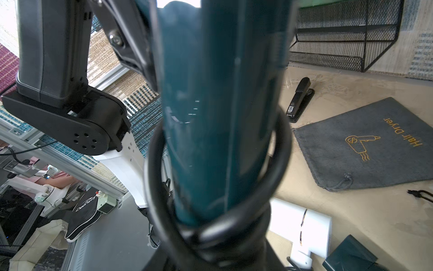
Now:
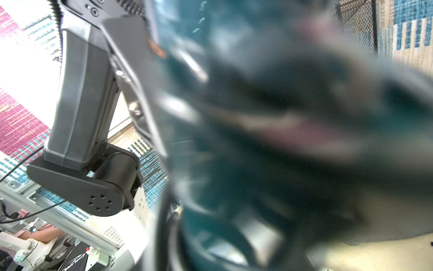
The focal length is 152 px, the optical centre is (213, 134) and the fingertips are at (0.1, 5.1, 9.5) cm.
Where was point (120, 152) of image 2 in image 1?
[105, 96]
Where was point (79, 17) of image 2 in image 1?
out of view
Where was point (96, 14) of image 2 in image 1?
out of view
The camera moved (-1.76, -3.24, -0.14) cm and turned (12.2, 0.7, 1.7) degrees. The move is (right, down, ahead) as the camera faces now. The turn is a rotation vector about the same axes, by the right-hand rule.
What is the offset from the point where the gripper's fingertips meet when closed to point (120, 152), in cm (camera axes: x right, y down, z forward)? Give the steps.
Same point in image 1: (105, 96)
Lens distortion: small, but non-square pixels can throw off triangulation
Depth ≈ 28.6 cm
Right of the camera ≈ -17.5 cm
Down from the camera ≈ 3.2 cm
Offset = (right, down, depth) - fingertips = (-17.5, 3.2, 28.6) - (0.1, 5.1, 9.5) = (-17.6, -1.9, 19.1) cm
Between the fingers? no
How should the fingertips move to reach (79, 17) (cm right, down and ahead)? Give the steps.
Same point in image 1: out of view, so can't triangulate
Depth ≈ 14.2 cm
Right of the camera ≈ -12.6 cm
Down from the camera ≈ -10.2 cm
Offset = (right, down, depth) - fingertips = (-12.6, -10.2, 14.2) - (0.1, 5.1, 9.5) = (-12.7, -15.3, 4.7) cm
Between the fingers? no
